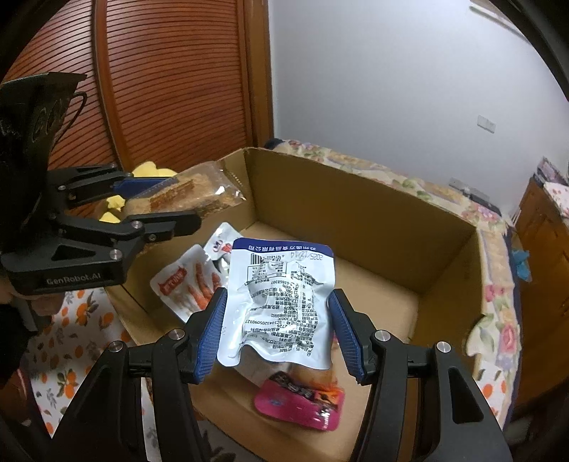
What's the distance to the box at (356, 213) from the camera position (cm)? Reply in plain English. It's 23.9 centimetres away.
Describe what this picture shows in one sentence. A black gripper with blue fingertips holds a clear ribbed plastic item over an open cardboard box of assorted things, while another black gripper on the left holds a clear package.
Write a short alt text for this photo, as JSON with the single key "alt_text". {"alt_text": "Two black grippers holding clear plastic items at an open cardboard box on a floral cloth"}
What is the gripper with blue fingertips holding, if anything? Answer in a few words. A clear, ribbed plastic item
